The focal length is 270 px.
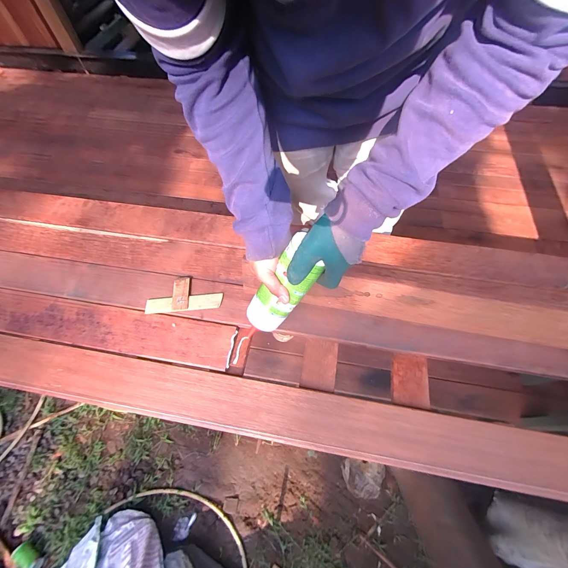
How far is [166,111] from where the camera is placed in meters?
1.551

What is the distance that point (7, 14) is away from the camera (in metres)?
1.462

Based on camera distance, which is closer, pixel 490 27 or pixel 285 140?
pixel 490 27

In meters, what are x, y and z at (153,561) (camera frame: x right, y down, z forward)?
(-0.492, 1.050, 1.030)

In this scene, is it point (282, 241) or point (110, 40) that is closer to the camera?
point (282, 241)

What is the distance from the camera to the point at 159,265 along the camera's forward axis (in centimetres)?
60.7

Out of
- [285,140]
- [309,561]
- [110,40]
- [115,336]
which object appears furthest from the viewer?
[110,40]

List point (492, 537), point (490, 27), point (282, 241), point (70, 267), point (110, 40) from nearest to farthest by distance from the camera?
point (490, 27) < point (282, 241) < point (70, 267) < point (492, 537) < point (110, 40)

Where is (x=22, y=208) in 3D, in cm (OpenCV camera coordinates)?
(-65.5, -19.0, 68.2)

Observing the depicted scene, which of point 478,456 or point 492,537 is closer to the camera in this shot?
point 478,456

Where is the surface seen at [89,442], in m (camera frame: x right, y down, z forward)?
(-0.956, 0.775, 1.334)

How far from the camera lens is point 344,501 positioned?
48.67 inches

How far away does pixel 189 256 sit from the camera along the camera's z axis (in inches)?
24.39

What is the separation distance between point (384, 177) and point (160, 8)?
0.860ft

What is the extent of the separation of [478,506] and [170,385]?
1.431 m

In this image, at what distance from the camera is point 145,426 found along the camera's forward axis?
53.30 inches

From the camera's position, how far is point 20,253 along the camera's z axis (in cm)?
61.2

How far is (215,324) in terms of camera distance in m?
0.540

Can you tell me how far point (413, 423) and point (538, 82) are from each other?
468 mm

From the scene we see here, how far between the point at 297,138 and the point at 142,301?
1.428ft

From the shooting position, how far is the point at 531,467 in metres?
0.432

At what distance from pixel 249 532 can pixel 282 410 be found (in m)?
1.119

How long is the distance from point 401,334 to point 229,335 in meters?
0.334
